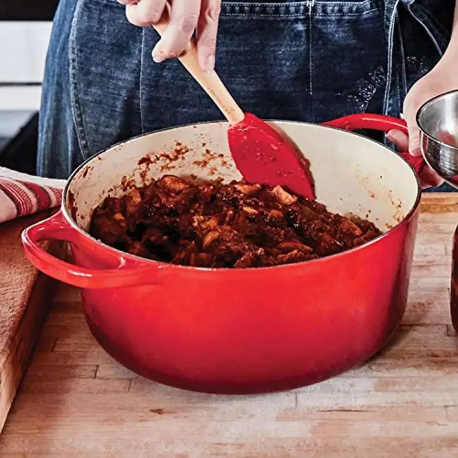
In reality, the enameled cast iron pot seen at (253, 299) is 272 mm wide.
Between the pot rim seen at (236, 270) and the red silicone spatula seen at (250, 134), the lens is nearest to the pot rim.
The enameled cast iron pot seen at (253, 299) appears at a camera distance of 865 mm.
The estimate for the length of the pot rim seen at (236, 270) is 255 mm.
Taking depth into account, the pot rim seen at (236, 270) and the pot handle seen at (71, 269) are 117 mm apart.
